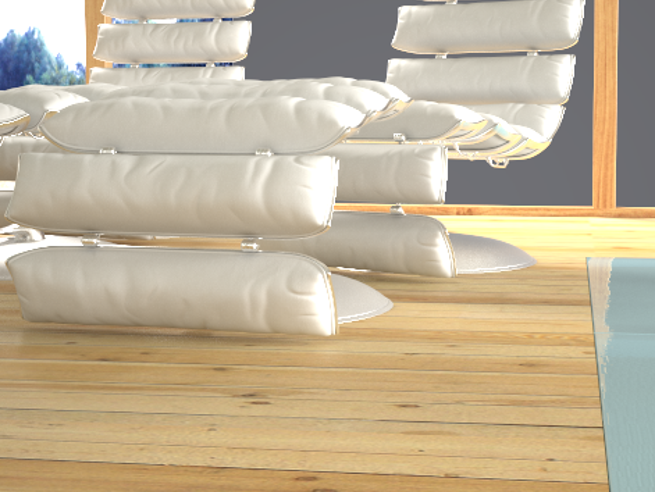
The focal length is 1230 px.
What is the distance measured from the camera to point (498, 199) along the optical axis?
4423 mm

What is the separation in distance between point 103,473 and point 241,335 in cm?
78

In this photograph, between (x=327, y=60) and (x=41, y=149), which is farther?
(x=327, y=60)

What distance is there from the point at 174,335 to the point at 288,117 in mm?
408

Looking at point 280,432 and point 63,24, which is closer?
point 280,432

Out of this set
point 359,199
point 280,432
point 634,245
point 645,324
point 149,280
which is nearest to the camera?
point 280,432

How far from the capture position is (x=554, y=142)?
4.36 m

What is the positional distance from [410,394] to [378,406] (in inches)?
3.2

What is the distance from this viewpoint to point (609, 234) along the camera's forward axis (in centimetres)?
373

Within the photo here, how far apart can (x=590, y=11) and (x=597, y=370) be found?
9.00 feet

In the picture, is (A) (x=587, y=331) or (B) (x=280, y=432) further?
(A) (x=587, y=331)

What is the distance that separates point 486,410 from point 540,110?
163 cm

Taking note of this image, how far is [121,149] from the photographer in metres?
2.13

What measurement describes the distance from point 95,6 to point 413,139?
229cm

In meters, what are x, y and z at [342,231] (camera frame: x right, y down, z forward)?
(0.04, -0.03, 2.75)

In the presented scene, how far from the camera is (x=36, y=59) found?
25.0 m

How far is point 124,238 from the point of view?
3.49 metres

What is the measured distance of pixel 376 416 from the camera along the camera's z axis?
1.51 m

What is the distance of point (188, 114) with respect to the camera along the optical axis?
2.10 m

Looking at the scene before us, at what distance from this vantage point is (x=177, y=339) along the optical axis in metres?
2.03

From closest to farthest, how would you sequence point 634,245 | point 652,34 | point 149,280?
point 149,280, point 634,245, point 652,34

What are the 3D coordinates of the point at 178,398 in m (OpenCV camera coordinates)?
(-0.19, 0.20, 1.62)

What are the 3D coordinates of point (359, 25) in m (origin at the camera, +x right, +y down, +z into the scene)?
(0.12, -0.80, 4.45)
